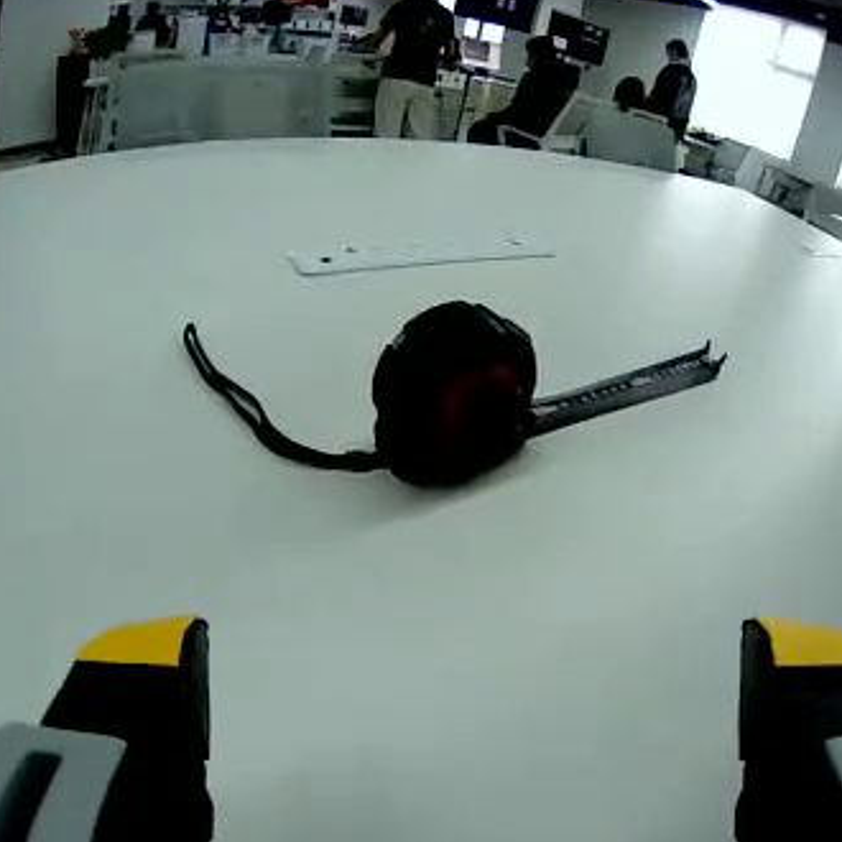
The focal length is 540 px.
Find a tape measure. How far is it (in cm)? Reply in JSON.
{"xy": [455, 378], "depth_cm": 24.7}
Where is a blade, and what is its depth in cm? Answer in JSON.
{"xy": [687, 371], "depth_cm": 42.2}
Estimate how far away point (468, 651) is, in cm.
20.1
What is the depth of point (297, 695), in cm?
16.7
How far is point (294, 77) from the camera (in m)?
0.890
